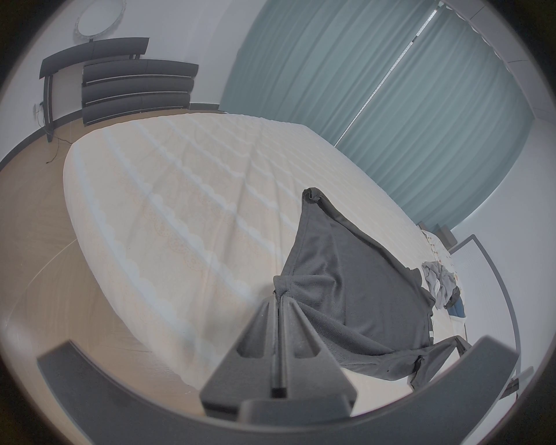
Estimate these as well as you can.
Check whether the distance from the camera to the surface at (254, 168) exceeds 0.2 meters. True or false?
True
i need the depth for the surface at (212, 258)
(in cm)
16.7 centimeters
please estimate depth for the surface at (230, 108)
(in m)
1.670 meters
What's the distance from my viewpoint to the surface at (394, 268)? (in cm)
35.1 centimeters
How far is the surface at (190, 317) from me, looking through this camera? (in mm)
120 millimeters
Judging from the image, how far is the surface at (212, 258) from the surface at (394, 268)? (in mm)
461 millimeters
